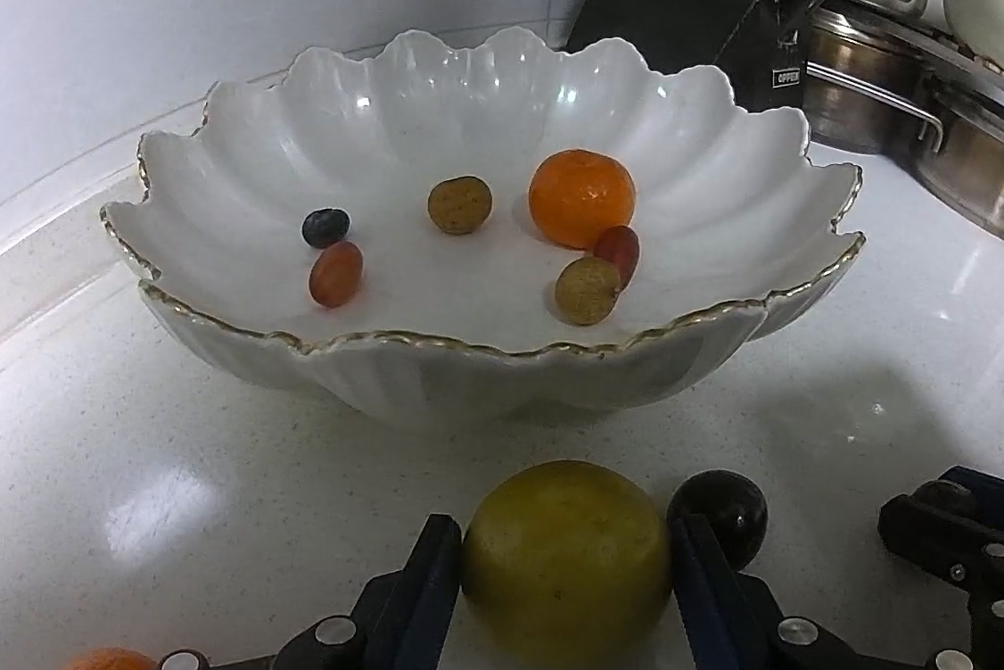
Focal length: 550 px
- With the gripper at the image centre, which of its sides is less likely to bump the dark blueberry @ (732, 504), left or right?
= left
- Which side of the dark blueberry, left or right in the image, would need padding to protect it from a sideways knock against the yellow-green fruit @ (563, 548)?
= left
